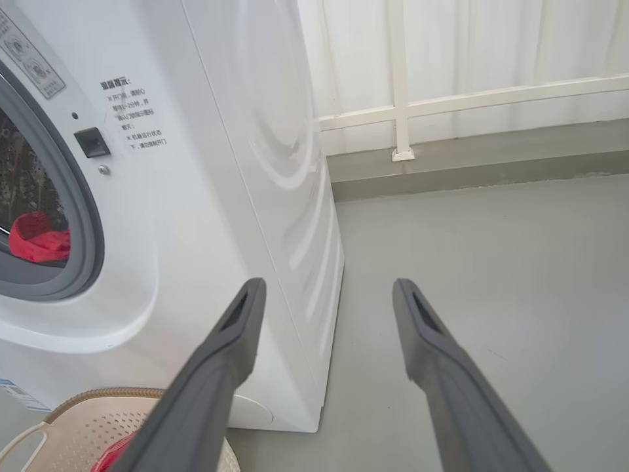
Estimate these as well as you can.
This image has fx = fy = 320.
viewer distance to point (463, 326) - 0.59 metres.
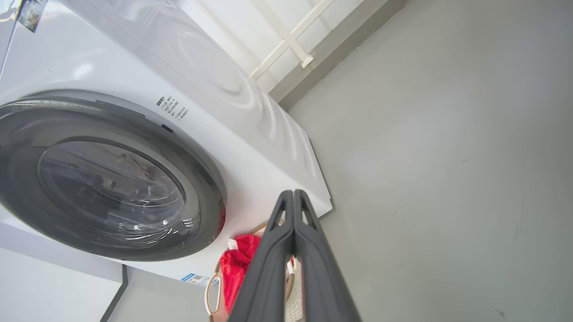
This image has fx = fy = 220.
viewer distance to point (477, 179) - 0.41 metres.
